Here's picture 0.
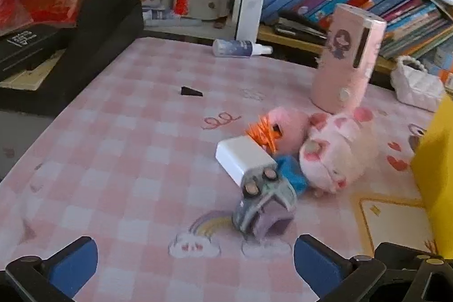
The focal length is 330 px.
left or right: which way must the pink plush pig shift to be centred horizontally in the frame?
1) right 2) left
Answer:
2
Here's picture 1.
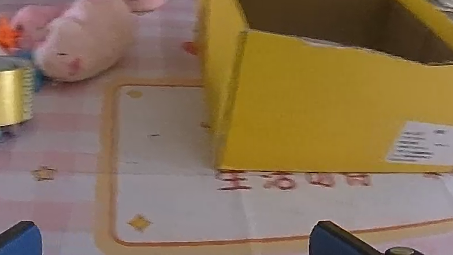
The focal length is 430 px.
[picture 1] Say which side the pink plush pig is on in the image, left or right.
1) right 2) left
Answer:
2
